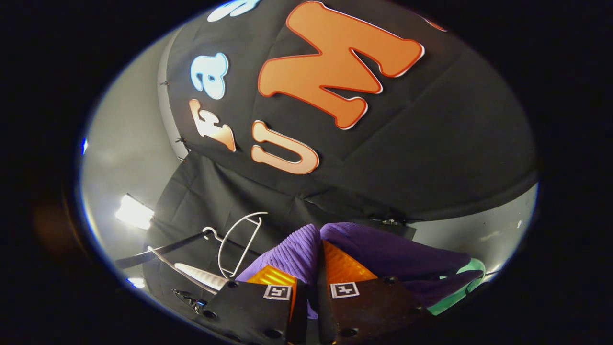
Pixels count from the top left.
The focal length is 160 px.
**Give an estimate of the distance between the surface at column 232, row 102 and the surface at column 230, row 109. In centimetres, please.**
The distance is about 4.6 cm.

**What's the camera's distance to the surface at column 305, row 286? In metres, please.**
Looks like 0.073 m.

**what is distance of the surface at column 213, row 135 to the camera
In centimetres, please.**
Estimated at 70.1 cm.

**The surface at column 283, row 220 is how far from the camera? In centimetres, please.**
It's 100.5 cm away.

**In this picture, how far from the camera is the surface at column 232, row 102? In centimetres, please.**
Maybe 47.4 cm.

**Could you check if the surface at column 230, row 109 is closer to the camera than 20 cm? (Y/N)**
N.

